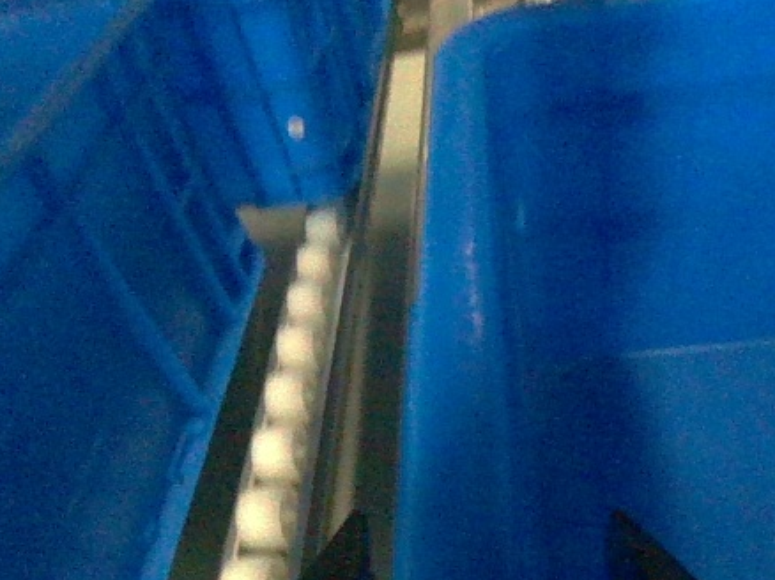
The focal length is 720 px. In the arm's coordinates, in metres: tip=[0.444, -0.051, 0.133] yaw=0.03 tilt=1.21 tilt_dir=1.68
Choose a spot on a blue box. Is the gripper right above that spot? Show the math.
Blue box: at (275, 23)
Spot straight below the gripper: (491, 554)
Error right in the picture ≈ -0.103 m
Error up in the picture ≈ 0.356 m
Picture right, in the arm's axes = (cos(yaw), sin(yaw)) = (cos(0.03), sin(0.03)) = (1.000, 0.030)
Picture up, in the arm's axes = (-sin(yaw), cos(yaw)) = (-0.030, 1.000)
Move = error right × picture right + error up × picture up = -0.103 × (1.000, 0.030) + 0.356 × (-0.030, 1.000) = (-0.114, 0.353) m
New position = tip + move = (0.444, -0.051) + (-0.114, 0.353) = (0.330, 0.302) m
Distance to move = √((-0.114)² + 0.353²) = 0.371 m
Lined up (within 0.02 m)? 0.371 ≥ 0.02, so no
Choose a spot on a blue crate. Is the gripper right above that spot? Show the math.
Blue crate: at (50, 267)
Spot straight below the gripper: (491, 554)
Error right in the picture ≈ -0.158 m
Error up in the picture ≈ 0.153 m
Picture right, in the arm's axes = (cos(yaw), sin(yaw)) = (cos(0.03), sin(0.03)) = (1.000, 0.030)
Picture up, in the arm's axes = (-sin(yaw), cos(yaw)) = (-0.030, 1.000)
Move = error right × picture right + error up × picture up = -0.158 × (1.000, 0.030) + 0.153 × (-0.030, 1.000) = (-0.163, 0.148) m
New position = tip + move = (0.444, -0.051) + (-0.163, 0.148) = (0.281, 0.097) m
Distance to move = √((-0.163)² + 0.148²) = 0.220 m
Lined up (within 0.02 m)? 0.220 ≥ 0.02, so no
